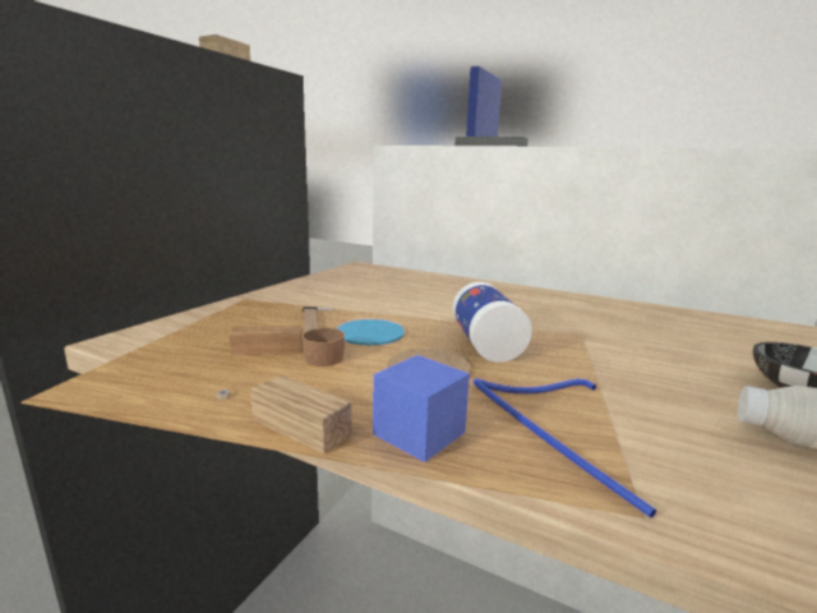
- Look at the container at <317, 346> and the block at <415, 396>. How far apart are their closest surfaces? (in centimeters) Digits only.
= 12
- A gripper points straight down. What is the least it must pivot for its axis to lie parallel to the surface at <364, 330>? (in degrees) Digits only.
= 90
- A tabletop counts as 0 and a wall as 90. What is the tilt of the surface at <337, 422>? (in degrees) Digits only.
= 90
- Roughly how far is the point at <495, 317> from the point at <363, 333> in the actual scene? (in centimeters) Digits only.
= 17
